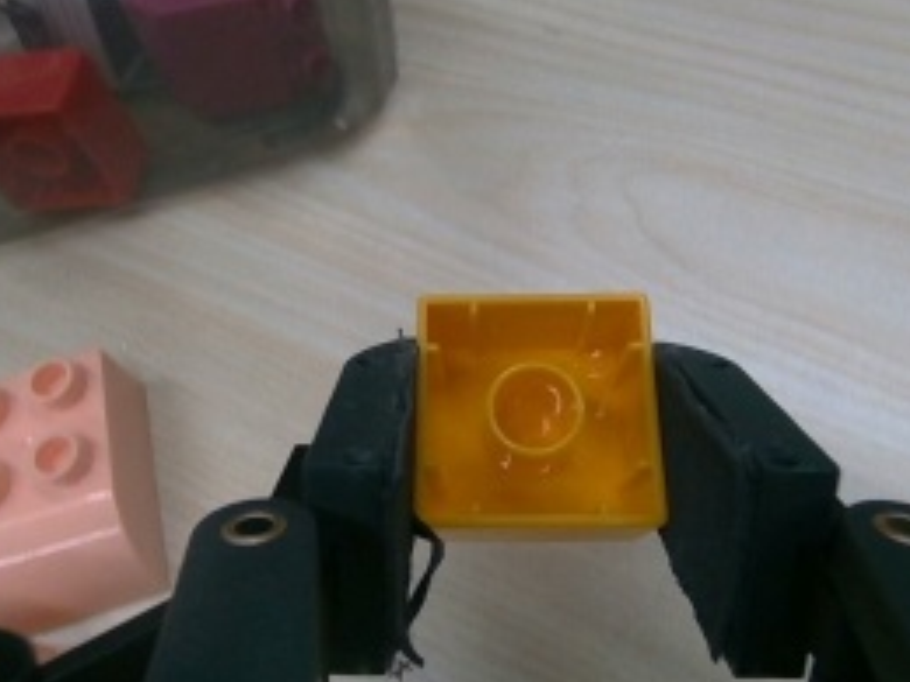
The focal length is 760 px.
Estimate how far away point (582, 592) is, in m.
0.14
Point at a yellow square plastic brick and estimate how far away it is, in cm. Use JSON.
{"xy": [537, 414], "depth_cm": 10.4}
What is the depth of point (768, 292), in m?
0.17
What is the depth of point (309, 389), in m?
0.17
